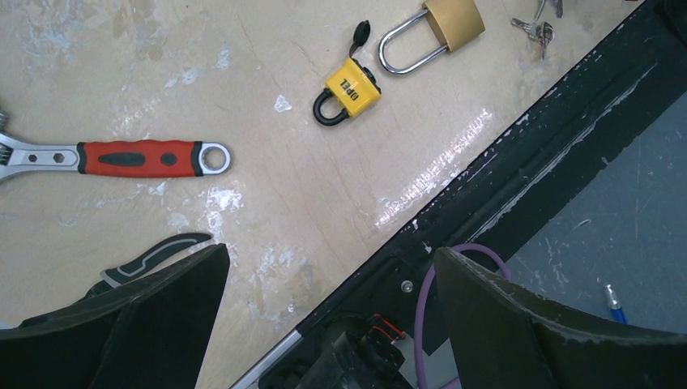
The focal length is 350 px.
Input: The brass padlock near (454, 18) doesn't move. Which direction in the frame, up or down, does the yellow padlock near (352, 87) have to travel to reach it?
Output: Up
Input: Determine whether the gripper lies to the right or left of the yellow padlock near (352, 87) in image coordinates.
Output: Left
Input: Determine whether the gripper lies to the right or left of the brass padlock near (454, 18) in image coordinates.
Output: Left
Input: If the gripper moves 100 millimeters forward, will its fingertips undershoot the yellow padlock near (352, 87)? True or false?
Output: True
